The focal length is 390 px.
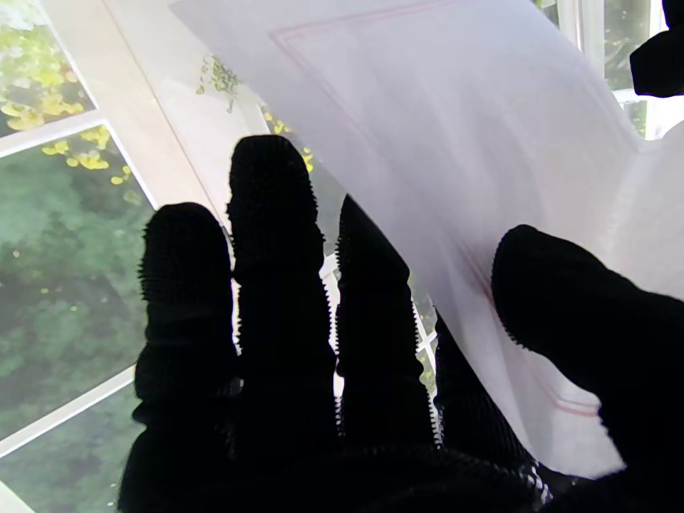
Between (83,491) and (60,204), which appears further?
(83,491)

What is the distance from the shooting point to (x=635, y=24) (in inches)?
31.30

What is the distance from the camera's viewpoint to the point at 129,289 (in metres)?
0.36

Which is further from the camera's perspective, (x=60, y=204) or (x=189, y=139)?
(x=189, y=139)

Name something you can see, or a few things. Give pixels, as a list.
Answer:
- sheet (460, 130)

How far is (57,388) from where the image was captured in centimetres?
34.0

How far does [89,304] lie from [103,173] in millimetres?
113

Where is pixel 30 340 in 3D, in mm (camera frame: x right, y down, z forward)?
(-255, 68, 325)

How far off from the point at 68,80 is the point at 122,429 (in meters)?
0.31

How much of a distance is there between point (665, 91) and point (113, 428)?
0.47 metres

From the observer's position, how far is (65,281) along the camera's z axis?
330mm

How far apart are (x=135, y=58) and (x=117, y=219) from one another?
14.1 cm

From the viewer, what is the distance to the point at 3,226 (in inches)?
12.02

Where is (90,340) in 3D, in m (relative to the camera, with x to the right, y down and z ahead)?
(-0.219, 0.073, 0.346)

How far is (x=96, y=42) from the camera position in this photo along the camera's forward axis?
12.74 inches

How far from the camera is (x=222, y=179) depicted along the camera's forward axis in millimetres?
392

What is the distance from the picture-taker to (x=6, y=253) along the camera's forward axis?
0.31 meters
